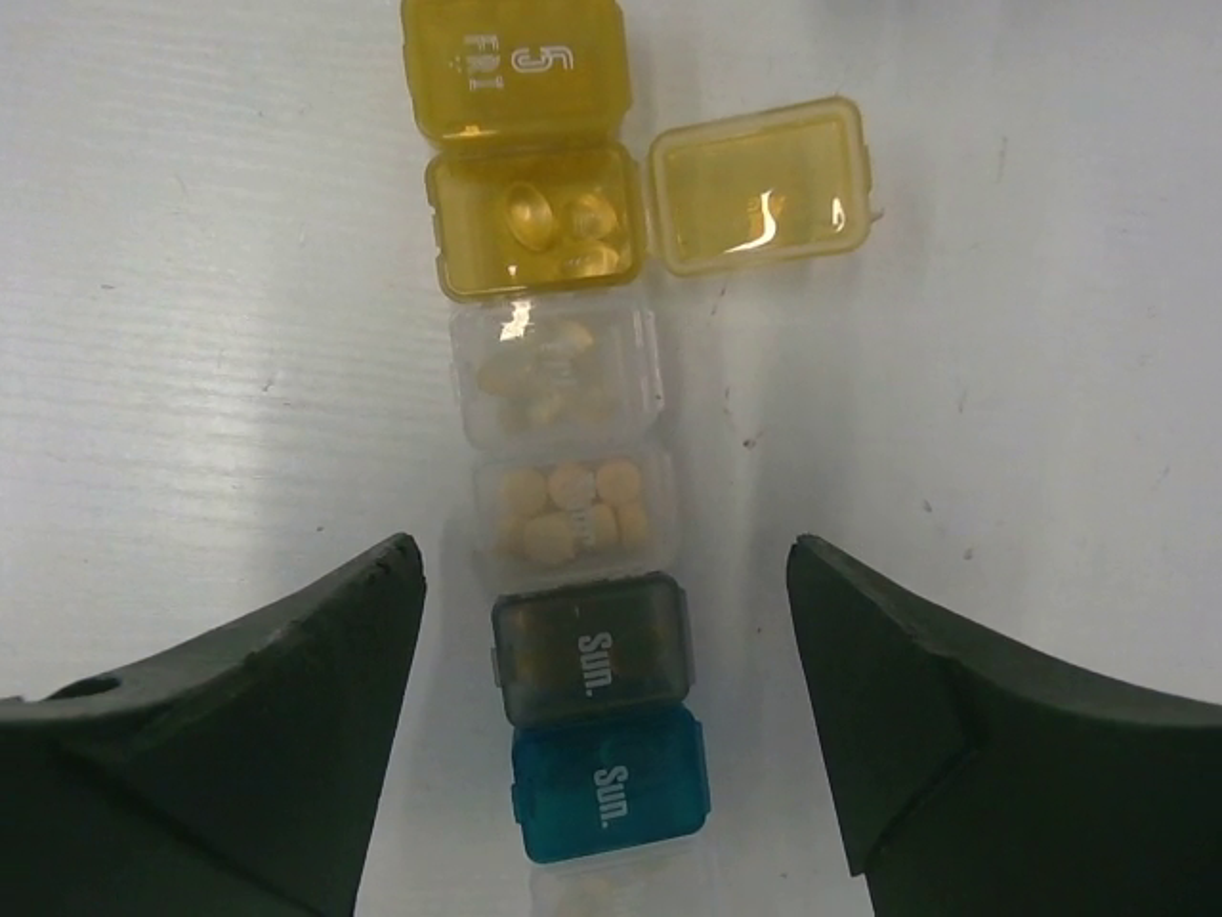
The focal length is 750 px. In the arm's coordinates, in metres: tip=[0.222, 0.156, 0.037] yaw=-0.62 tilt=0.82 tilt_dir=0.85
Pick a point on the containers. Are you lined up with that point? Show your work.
Containers: at (573, 507)
Where the gripper would land, going straight down: (606, 551)
Offset right in the picture ≈ -0.006 m
Offset up in the picture ≈ 0.009 m
Picture right, in the arm's axes = (cos(yaw), sin(yaw)) = (cos(-0.62), sin(-0.62)) = (0.814, -0.581)
Picture up, in the arm's axes = (-sin(yaw), cos(yaw)) = (0.581, 0.814)
Move = offset right * picture right + offset up * picture up = -0.006 * (0.814, -0.581) + 0.009 * (0.581, 0.814) = (0.000, 0.011) m
Target = tip + move = (0.222, 0.156) + (0.000, 0.011) = (0.222, 0.167) m
Distance to move = sqrt(0.000^2 + 0.011^2) = 0.011 m
Lined up (within 0.02 m)? 0.011 < 0.02, so yes
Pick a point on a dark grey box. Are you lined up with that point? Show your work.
Dark grey box: at (592, 650)
Where the gripper would land, going straight down: (606, 551)
Offset right in the picture ≈ -0.002 m
Offset up in the picture ≈ -0.020 m
Picture right, in the arm's axes = (cos(yaw), sin(yaw)) = (cos(-0.62), sin(-0.62)) = (0.814, -0.581)
Picture up, in the arm's axes = (-sin(yaw), cos(yaw)) = (0.581, 0.814)
Move = offset right * picture right + offset up * picture up = -0.002 * (0.814, -0.581) + (-0.020) * (0.581, 0.814) = (-0.013, -0.015) m
Target = tip + move = (0.222, 0.156) + (-0.013, -0.015) = (0.209, 0.141) m
Distance to move = sqrt((-0.013)^2 + (-0.015)^2) = 0.01985 m
Lined up (within 0.02 m)? 0.01985 < 0.02, so yes
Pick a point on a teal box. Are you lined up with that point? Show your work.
Teal box: at (611, 788)
Where the gripper would land, going straight down: (606, 551)
Offset right in the picture ≈ 0.001 m
Offset up in the picture ≈ -0.048 m
Picture right, in the arm's axes = (cos(yaw), sin(yaw)) = (cos(-0.62), sin(-0.62)) = (0.814, -0.581)
Picture up, in the arm's axes = (-sin(yaw), cos(yaw)) = (0.581, 0.814)
Move = offset right * picture right + offset up * picture up = 0.001 * (0.814, -0.581) + (-0.048) * (0.581, 0.814) = (-0.027, -0.040) m
Target = tip + move = (0.222, 0.156) + (-0.027, -0.040) = (0.195, 0.116) m
Distance to move = sqrt((-0.027)^2 + (-0.040)^2) = 0.048 m
Lined up (within 0.02 m)? 0.048 >= 0.02, so no
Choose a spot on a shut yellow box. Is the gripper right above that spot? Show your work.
Shut yellow box: at (520, 67)
Where the gripper would land, going straight down: (606, 551)
Offset right in the picture ≈ -0.017 m
Offset up in the picture ≈ 0.092 m
Picture right, in the arm's axes = (cos(yaw), sin(yaw)) = (cos(-0.62), sin(-0.62)) = (0.814, -0.581)
Picture up, in the arm's axes = (-sin(yaw), cos(yaw)) = (0.581, 0.814)
Move = offset right * picture right + offset up * picture up = -0.017 * (0.814, -0.581) + 0.092 * (0.581, 0.814) = (0.040, 0.085) m
Target = tip + move = (0.222, 0.156) + (0.040, 0.085) = (0.262, 0.241) m
Distance to move = sqrt(0.040^2 + 0.085^2) = 0.094 m
Lined up (within 0.02 m)? 0.094 >= 0.02, so no
